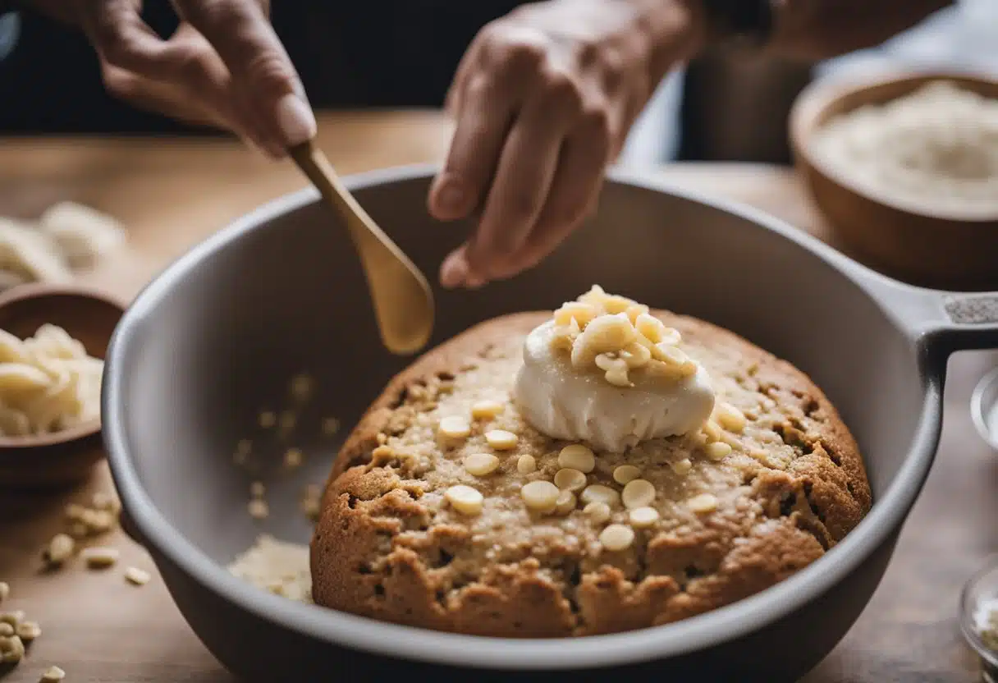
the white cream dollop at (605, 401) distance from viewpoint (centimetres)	52.3
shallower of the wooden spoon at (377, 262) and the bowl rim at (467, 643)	bowl rim
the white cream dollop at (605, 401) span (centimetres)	6.9
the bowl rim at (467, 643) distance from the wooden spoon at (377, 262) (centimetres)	23.0
